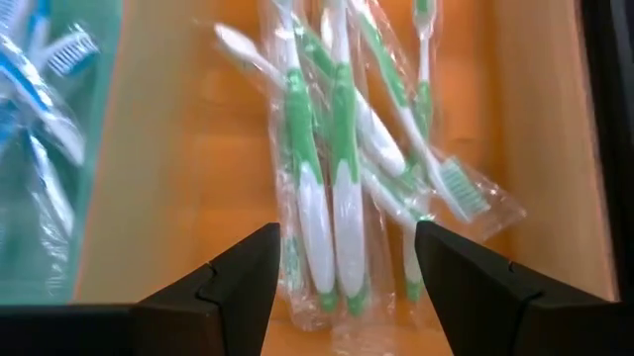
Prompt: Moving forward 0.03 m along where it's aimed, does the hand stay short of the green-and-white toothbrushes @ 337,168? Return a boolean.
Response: true

